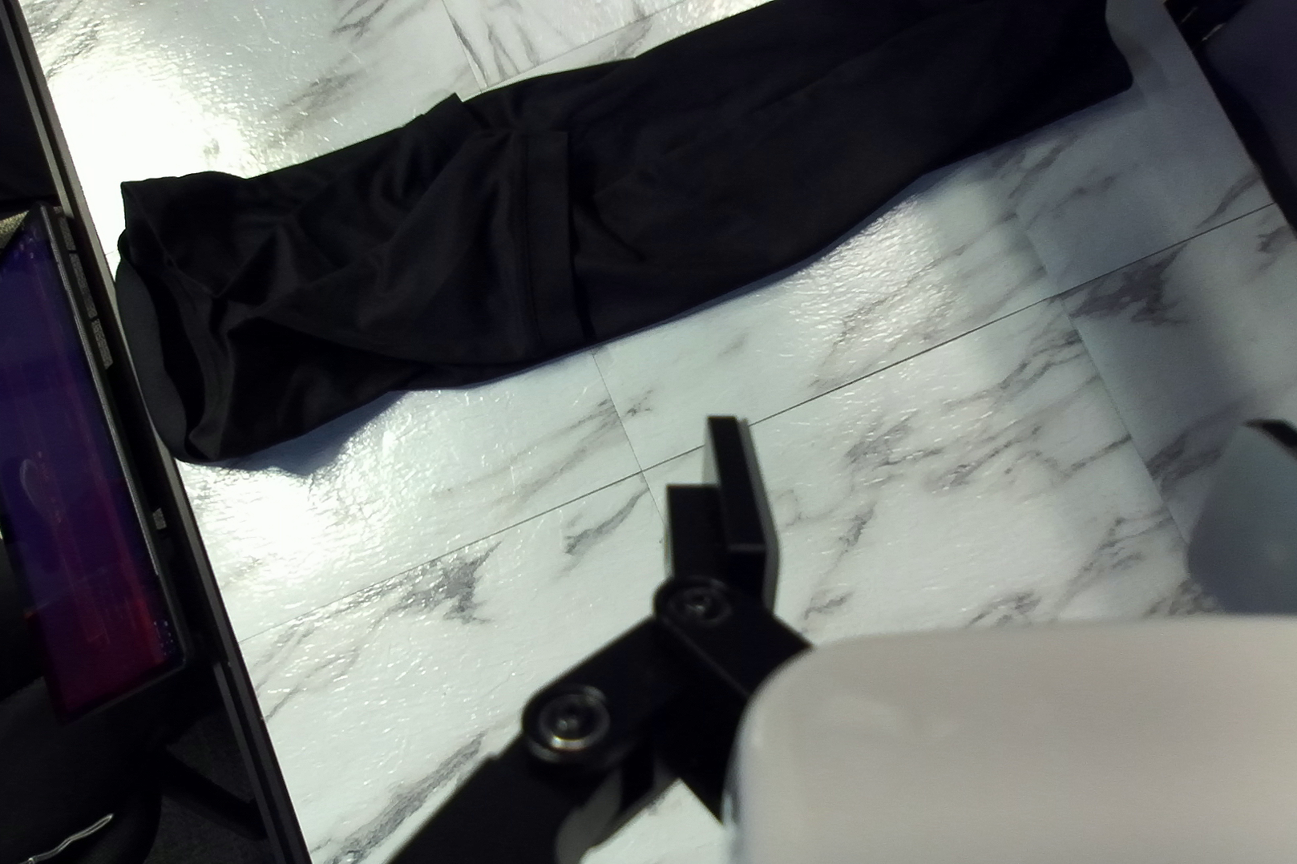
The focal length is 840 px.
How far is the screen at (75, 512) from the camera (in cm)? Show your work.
True size ≈ 35.8 cm
Edge pixels: (0, 255), (128, 693)
Size in pixels = sqrt((128 - 0)^2 + (693 - 255)^2) = 456 px
Depth = focal length * true size / size in pixels = 840 * 35.8 / 456 = 65.9 cm
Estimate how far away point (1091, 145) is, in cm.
58.0
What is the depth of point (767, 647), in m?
0.098
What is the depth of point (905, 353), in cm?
57.5
